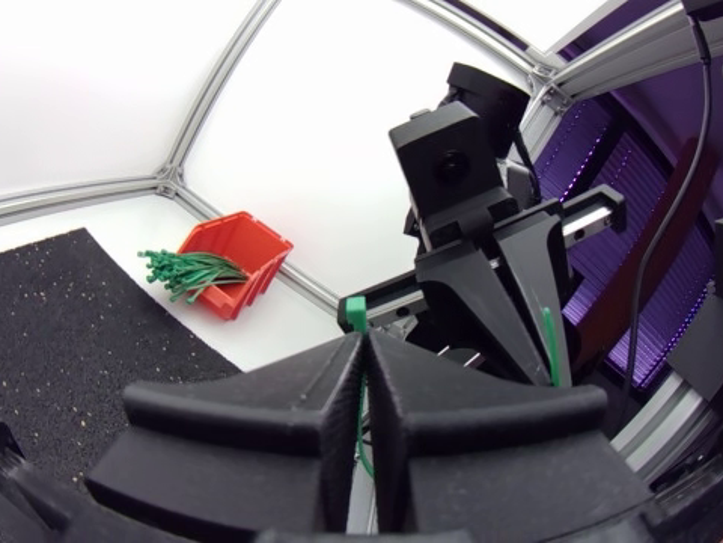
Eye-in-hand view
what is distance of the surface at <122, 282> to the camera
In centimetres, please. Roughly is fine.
roughly 46 centimetres
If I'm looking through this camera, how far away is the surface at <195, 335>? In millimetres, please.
roughly 492 millimetres
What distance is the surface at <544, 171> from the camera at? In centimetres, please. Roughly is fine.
roughly 232 centimetres
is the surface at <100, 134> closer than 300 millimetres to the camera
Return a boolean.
false
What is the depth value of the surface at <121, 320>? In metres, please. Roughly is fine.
roughly 0.41 metres
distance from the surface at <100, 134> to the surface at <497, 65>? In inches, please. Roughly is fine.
roughly 36 inches
